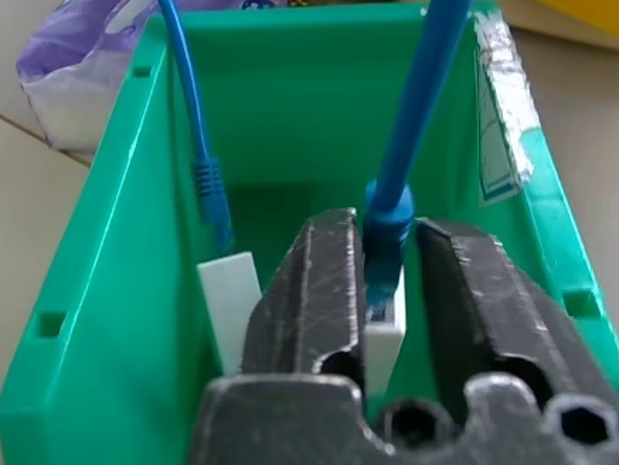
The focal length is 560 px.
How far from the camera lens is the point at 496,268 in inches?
3.02

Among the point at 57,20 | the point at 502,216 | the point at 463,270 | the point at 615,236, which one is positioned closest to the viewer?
the point at 463,270

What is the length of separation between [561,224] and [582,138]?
0.486 feet

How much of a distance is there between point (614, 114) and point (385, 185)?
0.219 m

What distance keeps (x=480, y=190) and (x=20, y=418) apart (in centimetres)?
12.9

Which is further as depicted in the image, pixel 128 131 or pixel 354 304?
pixel 128 131

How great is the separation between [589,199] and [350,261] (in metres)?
0.185

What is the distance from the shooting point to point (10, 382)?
107 mm

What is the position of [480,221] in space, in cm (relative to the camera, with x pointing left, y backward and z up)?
(-5.1, -16.4, 0.3)

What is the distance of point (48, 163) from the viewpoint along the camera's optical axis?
273 millimetres

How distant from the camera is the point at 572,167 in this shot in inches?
9.27

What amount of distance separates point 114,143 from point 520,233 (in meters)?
0.108

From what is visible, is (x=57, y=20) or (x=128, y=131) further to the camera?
(x=57, y=20)

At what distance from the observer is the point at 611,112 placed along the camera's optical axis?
256 millimetres

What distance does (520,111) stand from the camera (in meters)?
0.148

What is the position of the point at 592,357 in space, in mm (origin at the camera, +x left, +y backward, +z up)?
(-33, -63, -15)

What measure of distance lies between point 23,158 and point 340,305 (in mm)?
256

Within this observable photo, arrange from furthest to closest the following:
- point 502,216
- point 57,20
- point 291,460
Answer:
point 57,20
point 502,216
point 291,460

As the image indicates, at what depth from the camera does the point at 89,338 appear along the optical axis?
12.0 centimetres

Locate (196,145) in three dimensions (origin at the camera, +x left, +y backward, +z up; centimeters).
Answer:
(3.7, -18.6, 2.9)

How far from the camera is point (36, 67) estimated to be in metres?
0.261

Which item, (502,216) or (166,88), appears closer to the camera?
(502,216)

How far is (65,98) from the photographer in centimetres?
25.4
